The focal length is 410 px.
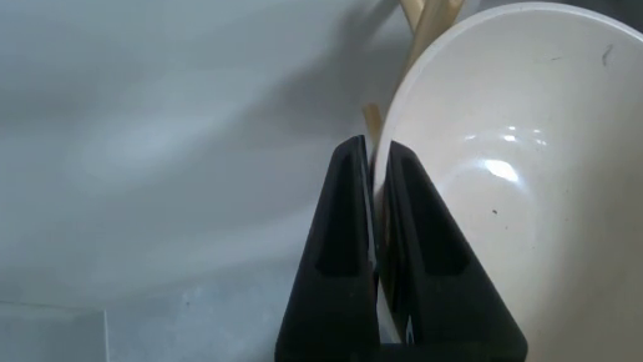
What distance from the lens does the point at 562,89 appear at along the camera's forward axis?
15.5 cm

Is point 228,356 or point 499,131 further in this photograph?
point 228,356

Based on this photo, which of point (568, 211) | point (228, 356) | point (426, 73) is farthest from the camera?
point (228, 356)

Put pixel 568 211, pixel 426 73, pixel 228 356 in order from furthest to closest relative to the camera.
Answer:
pixel 228 356 → pixel 568 211 → pixel 426 73

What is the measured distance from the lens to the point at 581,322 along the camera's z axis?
14.9cm

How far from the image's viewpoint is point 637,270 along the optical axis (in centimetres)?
15.0

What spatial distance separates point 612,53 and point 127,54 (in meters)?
0.187

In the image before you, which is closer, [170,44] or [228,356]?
[170,44]

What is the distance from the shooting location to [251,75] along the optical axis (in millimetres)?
201

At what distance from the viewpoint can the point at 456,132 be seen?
0.523ft

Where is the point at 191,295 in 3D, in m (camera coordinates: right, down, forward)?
(-0.220, 0.193, 0.706)

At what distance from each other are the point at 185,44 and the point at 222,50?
0.052ft

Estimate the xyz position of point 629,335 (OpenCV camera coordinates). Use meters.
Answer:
(0.110, 0.055, 0.139)

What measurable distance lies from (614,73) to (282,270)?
642 mm

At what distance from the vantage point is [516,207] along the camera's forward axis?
16.8 cm

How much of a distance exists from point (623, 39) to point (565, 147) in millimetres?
47

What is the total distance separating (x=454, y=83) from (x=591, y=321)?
0.104m

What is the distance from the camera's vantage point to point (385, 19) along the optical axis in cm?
18.6

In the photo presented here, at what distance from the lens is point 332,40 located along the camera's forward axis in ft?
0.628

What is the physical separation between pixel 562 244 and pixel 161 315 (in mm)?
668

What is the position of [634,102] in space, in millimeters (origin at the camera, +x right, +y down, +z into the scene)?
(122, -30, 150)

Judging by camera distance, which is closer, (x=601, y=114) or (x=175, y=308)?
(x=601, y=114)

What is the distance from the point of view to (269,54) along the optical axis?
189mm
